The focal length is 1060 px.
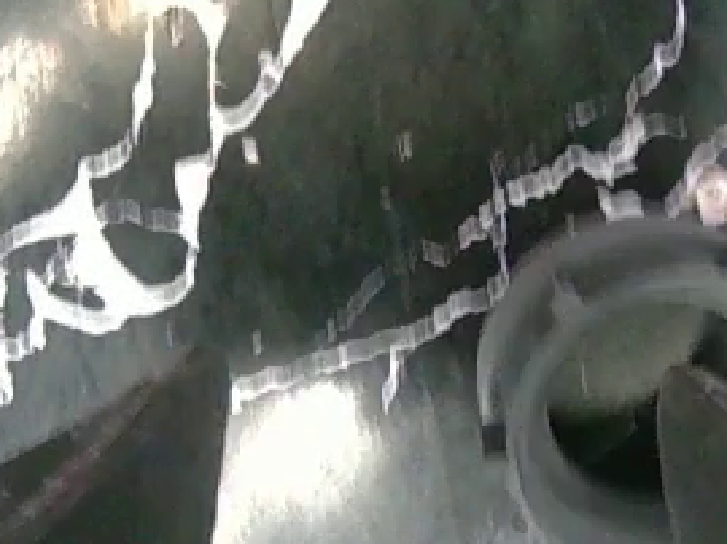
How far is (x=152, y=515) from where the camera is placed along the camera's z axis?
0.136 meters

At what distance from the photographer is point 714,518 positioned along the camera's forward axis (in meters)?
0.120

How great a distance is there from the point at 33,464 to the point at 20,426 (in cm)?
9.0

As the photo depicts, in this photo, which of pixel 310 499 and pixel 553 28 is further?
pixel 310 499

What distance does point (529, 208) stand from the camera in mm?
178

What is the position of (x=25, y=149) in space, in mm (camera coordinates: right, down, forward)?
(-57, -21, 181)

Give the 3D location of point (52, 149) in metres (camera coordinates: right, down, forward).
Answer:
(-0.052, -0.021, 0.181)

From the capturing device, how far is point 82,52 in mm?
177

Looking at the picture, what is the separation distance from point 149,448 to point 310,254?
0.058 meters

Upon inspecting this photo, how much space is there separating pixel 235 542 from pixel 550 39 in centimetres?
10.6

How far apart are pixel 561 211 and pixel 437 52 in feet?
0.111

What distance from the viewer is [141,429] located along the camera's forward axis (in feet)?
0.427

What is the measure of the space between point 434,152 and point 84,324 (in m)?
0.068

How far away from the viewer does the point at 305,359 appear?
187 millimetres

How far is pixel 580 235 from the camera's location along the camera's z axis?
7.01 inches

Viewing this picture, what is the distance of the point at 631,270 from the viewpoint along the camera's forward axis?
0.168m

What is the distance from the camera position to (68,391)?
0.629ft

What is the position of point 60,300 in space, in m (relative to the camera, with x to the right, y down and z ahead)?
(-0.052, 0.005, 0.188)
